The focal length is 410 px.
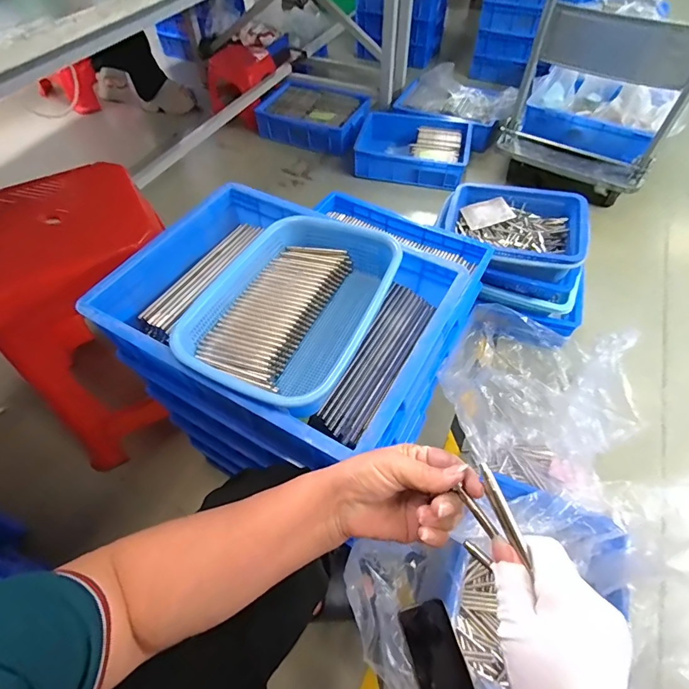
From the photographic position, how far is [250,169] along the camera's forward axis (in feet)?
4.813

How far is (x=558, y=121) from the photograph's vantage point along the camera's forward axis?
1.286 metres

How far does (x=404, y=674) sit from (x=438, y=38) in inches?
95.89

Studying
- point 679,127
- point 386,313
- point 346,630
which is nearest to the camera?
point 386,313

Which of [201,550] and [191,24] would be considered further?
[191,24]

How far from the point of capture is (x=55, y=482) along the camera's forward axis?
92.9 centimetres

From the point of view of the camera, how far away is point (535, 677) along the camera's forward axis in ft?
0.793

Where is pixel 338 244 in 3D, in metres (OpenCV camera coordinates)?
(-0.009, -0.144, 0.584)

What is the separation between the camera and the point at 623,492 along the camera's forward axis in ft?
1.831

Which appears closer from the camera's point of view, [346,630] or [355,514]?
[355,514]

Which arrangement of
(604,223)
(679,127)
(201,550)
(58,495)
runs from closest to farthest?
(201,550) → (58,495) → (679,127) → (604,223)

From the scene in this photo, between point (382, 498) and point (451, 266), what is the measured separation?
324mm

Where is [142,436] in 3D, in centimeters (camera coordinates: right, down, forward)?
(-45.7, 20.9, 92.4)

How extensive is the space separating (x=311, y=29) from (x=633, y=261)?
1.866 metres

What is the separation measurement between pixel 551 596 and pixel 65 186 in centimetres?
86.8

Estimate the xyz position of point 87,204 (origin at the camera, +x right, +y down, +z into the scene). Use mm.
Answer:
(-429, -232, 680)

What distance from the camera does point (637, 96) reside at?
3.924 ft

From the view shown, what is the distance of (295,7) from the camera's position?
2.018 metres

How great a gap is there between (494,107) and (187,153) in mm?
1137

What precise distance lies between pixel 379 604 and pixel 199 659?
33.0 centimetres

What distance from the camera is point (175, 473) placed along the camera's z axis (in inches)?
36.81

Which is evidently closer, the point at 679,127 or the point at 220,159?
the point at 679,127

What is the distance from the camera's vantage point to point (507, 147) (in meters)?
1.362
